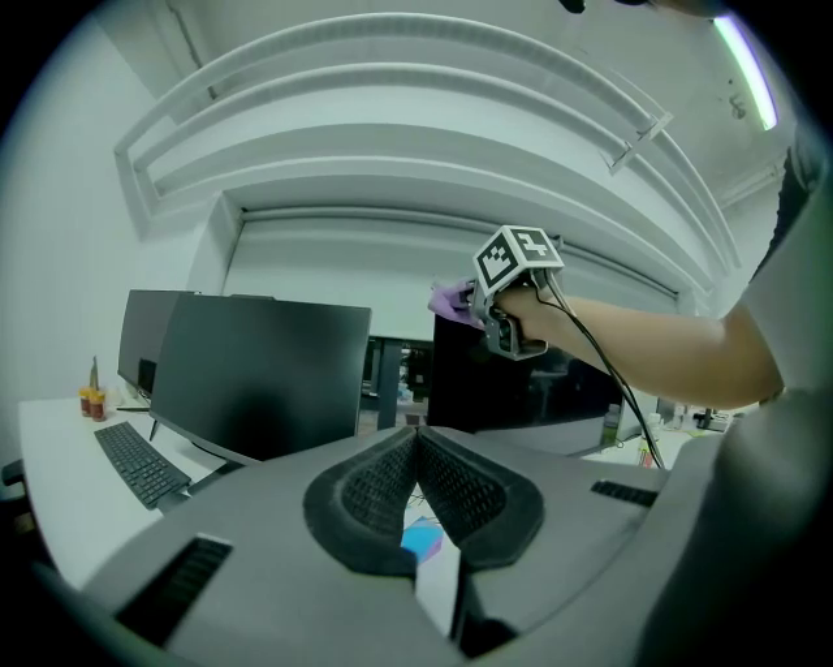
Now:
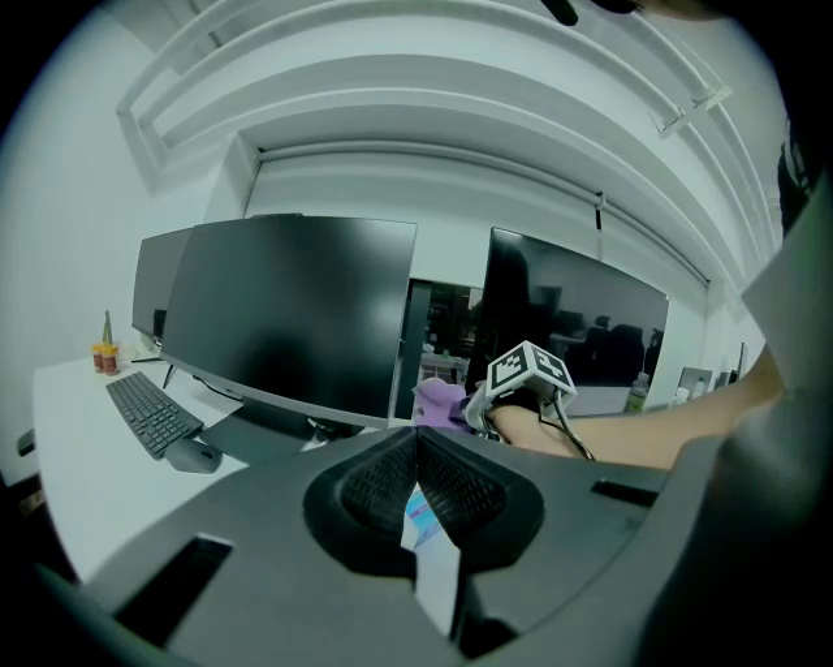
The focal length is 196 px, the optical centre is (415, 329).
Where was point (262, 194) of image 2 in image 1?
[243, 254]
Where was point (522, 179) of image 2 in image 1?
[481, 234]
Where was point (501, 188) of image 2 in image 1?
[462, 245]
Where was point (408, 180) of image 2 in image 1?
[376, 244]
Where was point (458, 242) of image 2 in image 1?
[424, 301]
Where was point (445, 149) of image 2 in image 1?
[409, 213]
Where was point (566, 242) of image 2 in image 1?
hidden
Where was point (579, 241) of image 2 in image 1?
hidden
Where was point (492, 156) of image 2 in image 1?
[452, 217]
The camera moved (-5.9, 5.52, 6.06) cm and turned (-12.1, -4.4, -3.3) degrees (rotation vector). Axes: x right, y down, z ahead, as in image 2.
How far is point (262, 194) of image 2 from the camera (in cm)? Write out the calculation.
Match in image 1: (243, 254)
Lens distortion: too large to triangulate
Depth ≈ 72.9 cm
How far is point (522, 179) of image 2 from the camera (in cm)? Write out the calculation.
Match in image 1: (481, 234)
Lens distortion: too large to triangulate
Depth ≈ 72.2 cm
